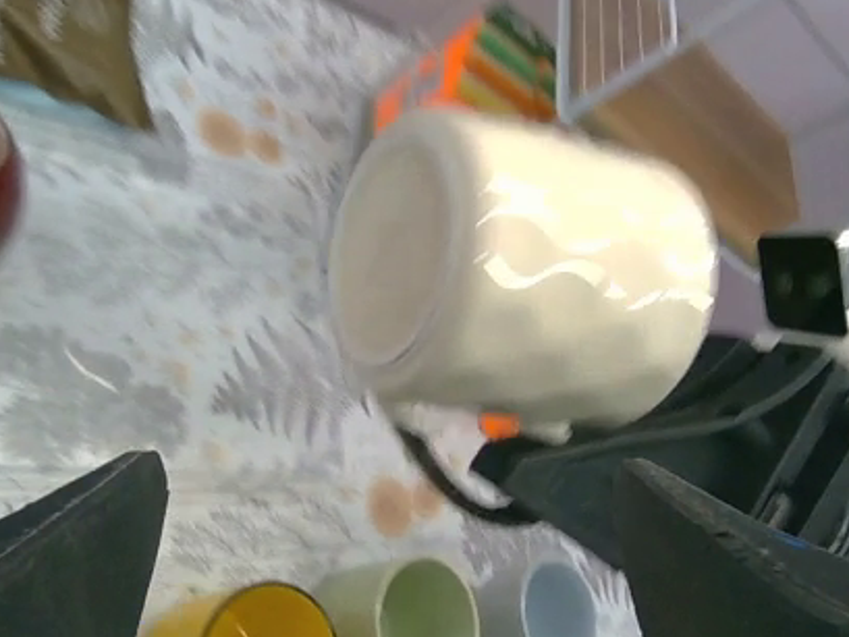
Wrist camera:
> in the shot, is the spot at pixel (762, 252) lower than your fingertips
No.
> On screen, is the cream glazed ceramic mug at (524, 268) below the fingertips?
No.
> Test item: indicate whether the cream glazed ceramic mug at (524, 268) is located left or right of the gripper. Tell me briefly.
It's right for the cream glazed ceramic mug at (524, 268).
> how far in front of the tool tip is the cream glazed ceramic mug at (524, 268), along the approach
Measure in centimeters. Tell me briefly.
6.8 centimetres or so.
